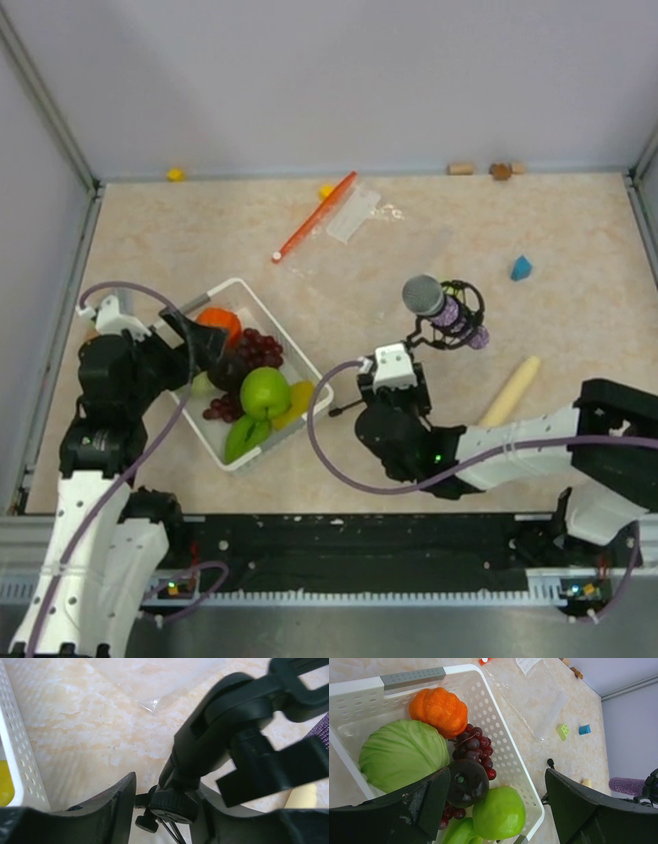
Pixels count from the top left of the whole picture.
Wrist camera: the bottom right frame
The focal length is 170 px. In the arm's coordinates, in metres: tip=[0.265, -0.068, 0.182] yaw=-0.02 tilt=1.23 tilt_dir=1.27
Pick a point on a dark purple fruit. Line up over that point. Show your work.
Dark purple fruit: pixel (466, 782)
Spot straight below the gripper: (462, 778)
Gap right in the image ≈ 0.005 m
Gap up in the image ≈ -0.004 m
Image right, in the arm's axes = (cos(yaw), sin(yaw)) = (cos(-0.02), sin(-0.02)) = (1.000, -0.020)
Image up, in the arm's axes = (-sin(yaw), cos(yaw)) = (0.020, 1.000)
Move = gap right · image right + gap up · image up = 0.005 · (1.000, -0.020) + (-0.004) · (0.020, 1.000) = (0.005, -0.004) m
Goal = tip + move = (0.265, -0.068) + (0.005, -0.004) = (0.270, -0.072) m
Distance to move = √(0.005² + (-0.004)²) = 0.006 m
Lined up already (within 0.02 m)? 0.006 < 0.02, so yes
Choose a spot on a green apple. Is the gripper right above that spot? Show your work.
Green apple: pixel (500, 813)
Spot straight below the gripper: (462, 778)
Gap right in the image ≈ 0.053 m
Gap up in the image ≈ -0.041 m
Image right, in the arm's axes = (cos(yaw), sin(yaw)) = (cos(-0.02), sin(-0.02)) = (1.000, -0.020)
Image up, in the arm's axes = (-sin(yaw), cos(yaw)) = (0.020, 1.000)
Move = gap right · image right + gap up · image up = 0.053 · (1.000, -0.020) + (-0.041) · (0.020, 1.000) = (0.052, -0.042) m
Goal = tip + move = (0.265, -0.068) + (0.052, -0.042) = (0.317, -0.110) m
Distance to move = √(0.052² + (-0.042)²) = 0.067 m
Lined up (within 0.02 m)? 0.067 ≥ 0.02, so no
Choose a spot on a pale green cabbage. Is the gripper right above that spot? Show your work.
Pale green cabbage: pixel (402, 755)
Spot straight below the gripper: (462, 778)
Gap right in the image ≈ -0.064 m
Gap up in the image ≈ 0.022 m
Image right, in the arm's axes = (cos(yaw), sin(yaw)) = (cos(-0.02), sin(-0.02)) = (1.000, -0.020)
Image up, in the arm's axes = (-sin(yaw), cos(yaw)) = (0.020, 1.000)
Move = gap right · image right + gap up · image up = -0.064 · (1.000, -0.020) + 0.022 · (0.020, 1.000) = (-0.064, 0.023) m
Goal = tip + move = (0.265, -0.068) + (-0.064, 0.023) = (0.201, -0.045) m
Distance to move = √((-0.064)² + 0.023²) = 0.068 m
Lined up (within 0.02 m)? 0.068 ≥ 0.02, so no
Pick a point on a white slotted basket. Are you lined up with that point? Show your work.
White slotted basket: pixel (492, 708)
Spot straight below the gripper: (462, 778)
Gap right in the image ≈ 0.058 m
Gap up in the image ≈ 0.122 m
Image right, in the arm's axes = (cos(yaw), sin(yaw)) = (cos(-0.02), sin(-0.02)) = (1.000, -0.020)
Image up, in the arm's axes = (-sin(yaw), cos(yaw)) = (0.020, 1.000)
Move = gap right · image right + gap up · image up = 0.058 · (1.000, -0.020) + 0.122 · (0.020, 1.000) = (0.060, 0.121) m
Goal = tip + move = (0.265, -0.068) + (0.060, 0.121) = (0.325, 0.053) m
Distance to move = √(0.060² + 0.121²) = 0.135 m
Lined up (within 0.02 m)? 0.135 ≥ 0.02, so no
